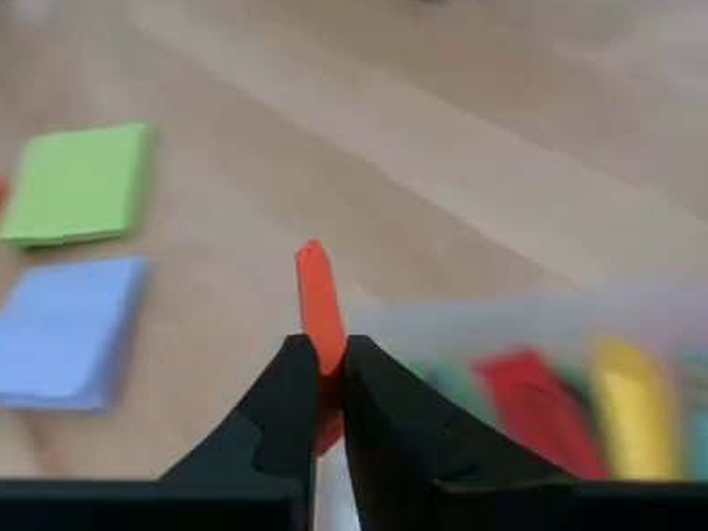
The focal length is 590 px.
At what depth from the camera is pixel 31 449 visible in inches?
9.44

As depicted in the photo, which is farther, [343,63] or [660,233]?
[343,63]

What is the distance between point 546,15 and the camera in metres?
0.29

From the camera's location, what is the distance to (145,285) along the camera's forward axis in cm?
26.9

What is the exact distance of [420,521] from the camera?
0.210 ft

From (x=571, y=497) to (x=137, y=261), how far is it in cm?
26.3

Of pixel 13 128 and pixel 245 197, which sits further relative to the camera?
pixel 13 128

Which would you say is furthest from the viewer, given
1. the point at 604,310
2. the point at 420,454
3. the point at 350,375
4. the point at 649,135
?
the point at 649,135

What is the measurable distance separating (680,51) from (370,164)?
5.22 inches

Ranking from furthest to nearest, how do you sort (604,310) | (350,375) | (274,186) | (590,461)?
1. (274,186)
2. (604,310)
3. (590,461)
4. (350,375)

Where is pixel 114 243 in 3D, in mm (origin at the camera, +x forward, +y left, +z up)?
(288, 124, 11)

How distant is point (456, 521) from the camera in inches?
2.18

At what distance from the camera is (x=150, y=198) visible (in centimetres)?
29.7

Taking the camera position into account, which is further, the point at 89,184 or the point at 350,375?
the point at 89,184

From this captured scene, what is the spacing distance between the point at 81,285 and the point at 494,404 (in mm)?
197

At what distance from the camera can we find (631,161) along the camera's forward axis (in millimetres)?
239

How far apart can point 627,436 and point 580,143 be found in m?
0.12

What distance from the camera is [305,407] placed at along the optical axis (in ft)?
0.25

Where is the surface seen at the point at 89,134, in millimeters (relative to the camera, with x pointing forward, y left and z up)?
(318, 153, 76)

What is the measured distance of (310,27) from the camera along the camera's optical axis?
1.083 feet

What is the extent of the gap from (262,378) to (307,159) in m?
0.21

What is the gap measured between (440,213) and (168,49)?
22.2 cm

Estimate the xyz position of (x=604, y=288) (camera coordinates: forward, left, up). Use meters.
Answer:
(0.217, -0.085, -0.008)
